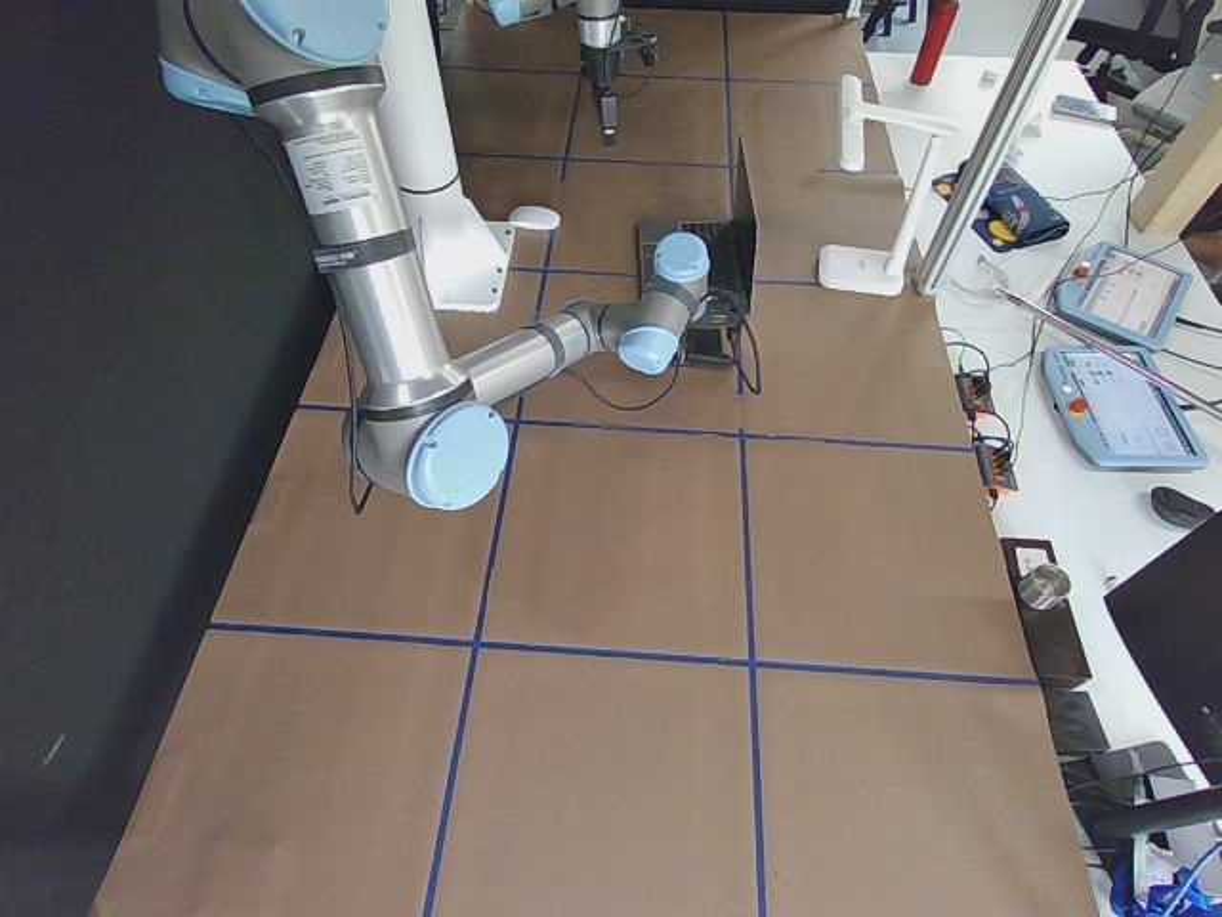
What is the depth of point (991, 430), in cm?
136.8
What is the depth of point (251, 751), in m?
0.941
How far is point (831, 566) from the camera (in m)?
1.096
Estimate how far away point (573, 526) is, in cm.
113.6
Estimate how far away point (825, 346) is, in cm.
136.1
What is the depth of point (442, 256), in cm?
137.8
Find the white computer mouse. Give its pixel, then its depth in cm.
(529, 216), 155.5 cm
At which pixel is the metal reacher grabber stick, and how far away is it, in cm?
(988, 279), 162.2 cm
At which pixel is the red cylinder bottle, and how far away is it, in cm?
(938, 31), 201.0 cm
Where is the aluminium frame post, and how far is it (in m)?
(1045, 31), 1.023 m
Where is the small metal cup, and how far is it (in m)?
(1045, 585), 1.086 m
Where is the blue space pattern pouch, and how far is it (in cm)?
(1012, 214), 172.0 cm
